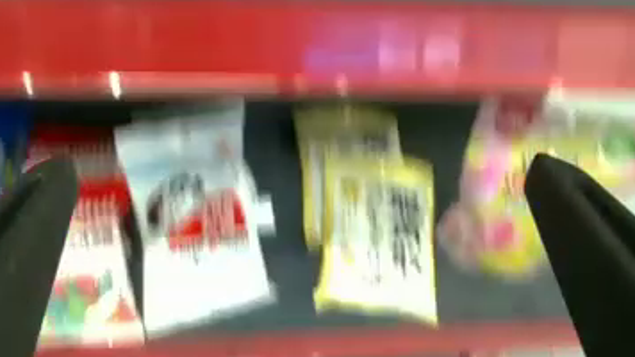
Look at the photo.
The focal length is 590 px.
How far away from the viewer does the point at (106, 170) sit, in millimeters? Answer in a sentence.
Looking through the camera, the point at (106, 170) is about 632 millimeters away.

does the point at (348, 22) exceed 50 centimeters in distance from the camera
no

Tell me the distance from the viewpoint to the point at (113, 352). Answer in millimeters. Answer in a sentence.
The point at (113, 352) appears at a camera distance of 568 millimeters.

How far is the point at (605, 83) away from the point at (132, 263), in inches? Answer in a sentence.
The point at (605, 83) and the point at (132, 263) sit about 18.3 inches from each other.

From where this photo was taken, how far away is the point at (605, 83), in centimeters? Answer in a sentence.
The z-distance from the camera to the point at (605, 83) is 30.7 centimeters.

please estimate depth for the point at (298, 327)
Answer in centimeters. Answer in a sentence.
The estimated depth of the point at (298, 327) from the camera is 60.9 centimeters.

